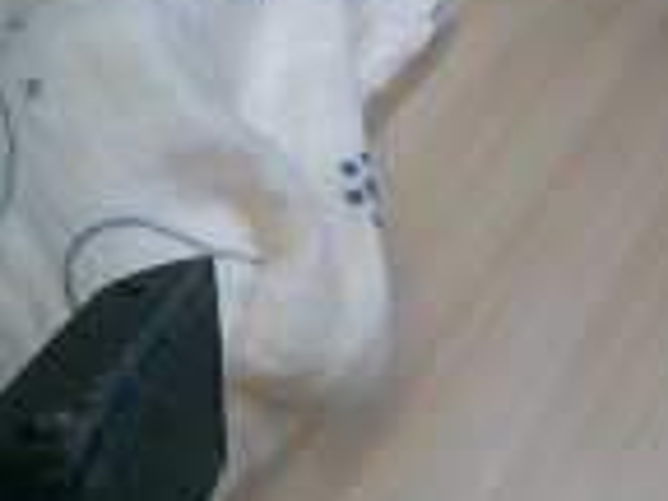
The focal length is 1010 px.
The distance from the camera to the cloth seen at (76, 57) is 17 centimetres.
The surface at (345, 424) lies at roughly 20 centimetres from the camera.
The distance between the lens and the surface at (71, 150) is 16 centimetres.
